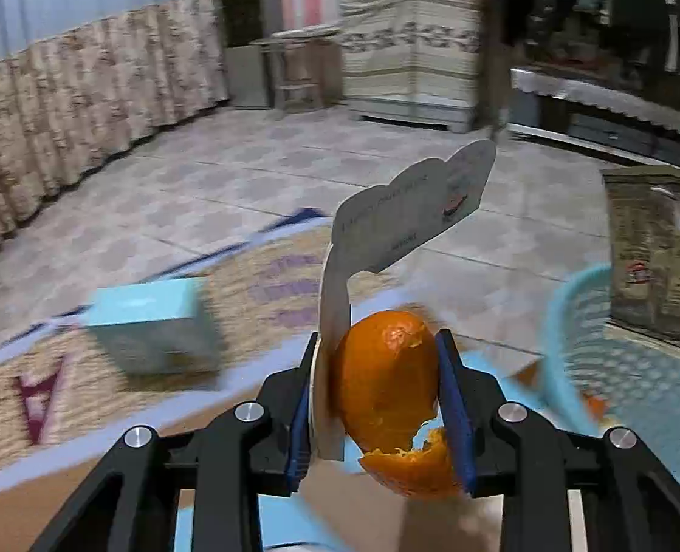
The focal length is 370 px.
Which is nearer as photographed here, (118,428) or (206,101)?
(118,428)

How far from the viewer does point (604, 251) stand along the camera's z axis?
1.061 meters

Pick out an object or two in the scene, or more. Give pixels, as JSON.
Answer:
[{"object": "white card", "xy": [409, 223]}]

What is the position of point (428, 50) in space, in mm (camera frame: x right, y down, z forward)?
(433, -1155, 1635)

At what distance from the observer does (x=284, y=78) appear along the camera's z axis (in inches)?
93.46

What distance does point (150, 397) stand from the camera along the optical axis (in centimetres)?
28.3

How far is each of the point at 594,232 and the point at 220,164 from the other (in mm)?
1744

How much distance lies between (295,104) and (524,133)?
1.560 metres

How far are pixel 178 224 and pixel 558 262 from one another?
4.594 ft

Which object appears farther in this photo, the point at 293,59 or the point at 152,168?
the point at 293,59

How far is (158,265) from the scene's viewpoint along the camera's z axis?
122.6cm

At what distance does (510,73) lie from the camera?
66.96 inches

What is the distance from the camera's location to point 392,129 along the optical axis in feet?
6.491

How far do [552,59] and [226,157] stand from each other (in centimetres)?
193.1

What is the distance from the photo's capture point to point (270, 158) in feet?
5.912

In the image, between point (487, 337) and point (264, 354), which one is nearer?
point (264, 354)

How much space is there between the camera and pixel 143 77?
203.7cm

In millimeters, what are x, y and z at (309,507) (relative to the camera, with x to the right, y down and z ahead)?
(-23, 150, 209)
